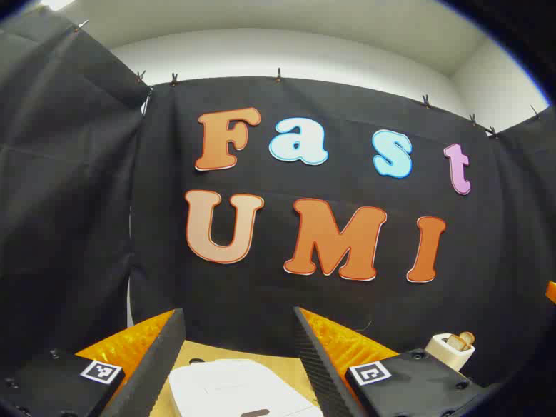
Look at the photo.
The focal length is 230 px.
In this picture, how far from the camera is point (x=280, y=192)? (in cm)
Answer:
83.9 cm
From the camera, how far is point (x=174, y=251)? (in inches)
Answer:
33.9 in
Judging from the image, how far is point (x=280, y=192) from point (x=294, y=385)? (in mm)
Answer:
770 mm
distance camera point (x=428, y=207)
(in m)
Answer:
0.805 m
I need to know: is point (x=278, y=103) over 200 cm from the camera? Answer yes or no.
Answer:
no
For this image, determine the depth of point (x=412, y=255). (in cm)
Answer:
78.2 cm
